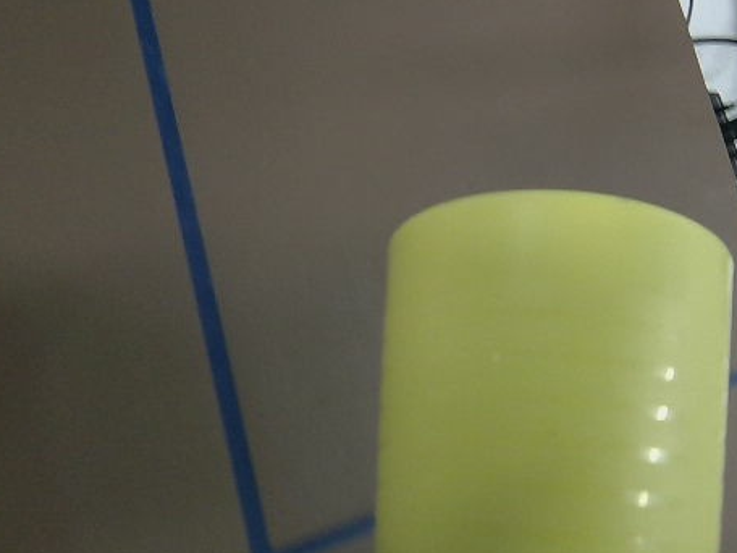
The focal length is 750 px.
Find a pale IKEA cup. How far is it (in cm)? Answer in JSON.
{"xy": [555, 393], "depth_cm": 11.6}
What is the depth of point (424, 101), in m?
0.48
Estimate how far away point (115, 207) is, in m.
0.38
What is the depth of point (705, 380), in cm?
12.9
